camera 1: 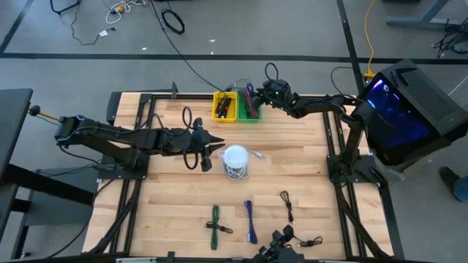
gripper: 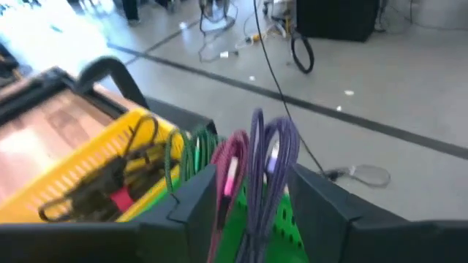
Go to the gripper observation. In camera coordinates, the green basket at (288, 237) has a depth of 17.9 cm.
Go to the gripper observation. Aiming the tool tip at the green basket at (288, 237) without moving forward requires 3.2 cm right and 8.1 cm down.
